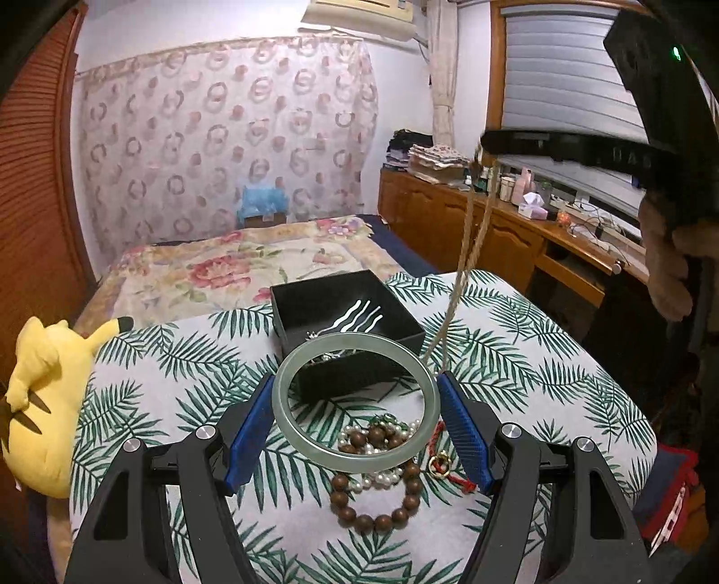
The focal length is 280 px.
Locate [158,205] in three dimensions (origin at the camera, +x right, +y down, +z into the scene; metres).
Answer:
(-1.448, -0.727, 1.506)

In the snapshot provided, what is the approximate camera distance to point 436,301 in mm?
408

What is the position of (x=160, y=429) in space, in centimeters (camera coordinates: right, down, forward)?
(-19.3, 11.9, 19.7)

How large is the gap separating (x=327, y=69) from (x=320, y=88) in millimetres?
180

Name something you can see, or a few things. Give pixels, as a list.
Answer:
- pale green bangle (355, 404)
- beaded necklace (364, 523)

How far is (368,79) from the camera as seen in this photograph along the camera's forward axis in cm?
162.9

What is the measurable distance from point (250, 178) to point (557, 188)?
2105mm

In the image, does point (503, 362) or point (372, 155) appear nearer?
point (503, 362)

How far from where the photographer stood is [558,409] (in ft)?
0.808

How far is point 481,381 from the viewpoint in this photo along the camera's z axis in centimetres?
28.4

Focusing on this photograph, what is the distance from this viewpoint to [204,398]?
0.776 feet

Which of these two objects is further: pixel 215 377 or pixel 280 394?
pixel 215 377

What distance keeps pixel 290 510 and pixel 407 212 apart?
6.742ft

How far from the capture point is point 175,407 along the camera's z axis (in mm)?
221

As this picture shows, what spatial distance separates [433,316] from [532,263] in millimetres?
1086

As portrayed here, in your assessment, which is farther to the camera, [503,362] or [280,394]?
[503,362]

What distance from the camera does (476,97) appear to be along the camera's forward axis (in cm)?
148.7

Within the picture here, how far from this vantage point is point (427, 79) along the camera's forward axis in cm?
175.7
